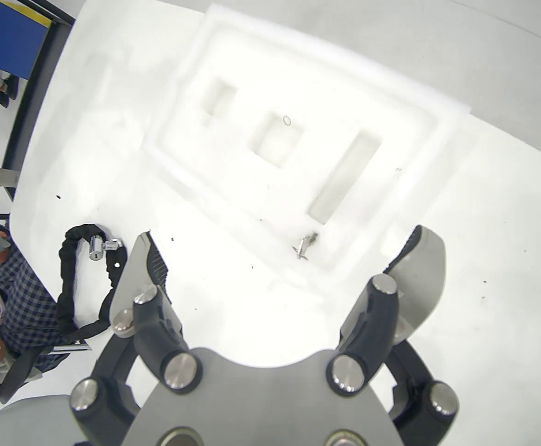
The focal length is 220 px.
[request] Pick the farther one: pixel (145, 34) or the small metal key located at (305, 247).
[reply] The farther one is pixel (145, 34).
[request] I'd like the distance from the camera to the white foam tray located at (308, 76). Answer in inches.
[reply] 8.7 in from the camera.
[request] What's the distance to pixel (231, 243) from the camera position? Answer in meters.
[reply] Close to 0.296 m.
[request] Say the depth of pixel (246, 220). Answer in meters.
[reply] Looks like 0.252 m.
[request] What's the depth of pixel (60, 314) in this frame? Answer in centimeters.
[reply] Depth: 39.8 cm.
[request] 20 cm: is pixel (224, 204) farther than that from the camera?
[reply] yes
